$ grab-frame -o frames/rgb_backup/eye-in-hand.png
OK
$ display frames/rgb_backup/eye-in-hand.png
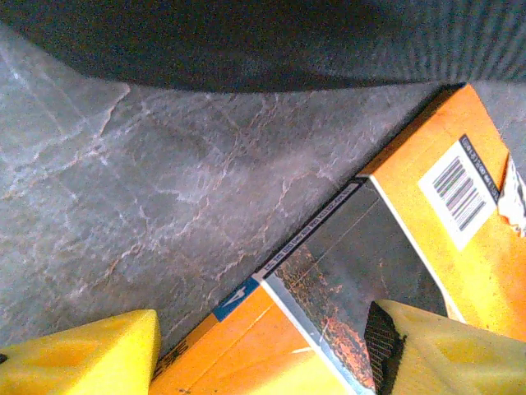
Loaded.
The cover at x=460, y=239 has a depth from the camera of one hundred thirty millimetres.
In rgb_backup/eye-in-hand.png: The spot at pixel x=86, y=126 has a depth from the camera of eighty-eight millimetres.
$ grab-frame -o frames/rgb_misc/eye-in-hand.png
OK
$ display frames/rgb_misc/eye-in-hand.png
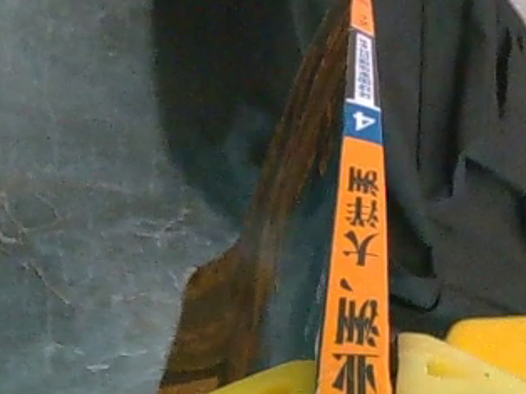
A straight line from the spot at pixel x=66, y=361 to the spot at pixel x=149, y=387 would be fifty millimetres long.
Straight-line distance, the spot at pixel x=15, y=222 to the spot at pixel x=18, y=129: thirty-nine millimetres.
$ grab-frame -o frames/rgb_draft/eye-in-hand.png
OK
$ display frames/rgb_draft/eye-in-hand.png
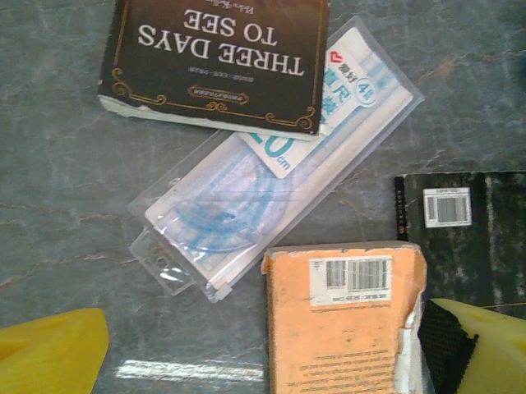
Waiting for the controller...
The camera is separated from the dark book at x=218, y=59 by two hundred eighteen millimetres.
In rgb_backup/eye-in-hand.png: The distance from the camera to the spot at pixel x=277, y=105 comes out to one hundred nine millimetres.
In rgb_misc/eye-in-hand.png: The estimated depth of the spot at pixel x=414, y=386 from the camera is seventy-seven millimetres.
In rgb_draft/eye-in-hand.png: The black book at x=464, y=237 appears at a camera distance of two hundred forty-five millimetres.
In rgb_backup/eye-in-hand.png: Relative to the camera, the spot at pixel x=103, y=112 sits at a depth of eighty-nine millimetres.
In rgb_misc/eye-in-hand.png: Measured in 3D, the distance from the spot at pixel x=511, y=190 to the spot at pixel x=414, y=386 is four hundred thirty millimetres.
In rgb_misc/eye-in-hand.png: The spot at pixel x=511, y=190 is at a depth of four hundred seventy-three millimetres.
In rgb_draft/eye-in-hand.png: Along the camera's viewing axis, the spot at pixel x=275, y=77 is two hundred twenty-four millimetres out.
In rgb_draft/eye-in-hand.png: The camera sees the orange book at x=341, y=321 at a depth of two hundred seventeen millimetres.
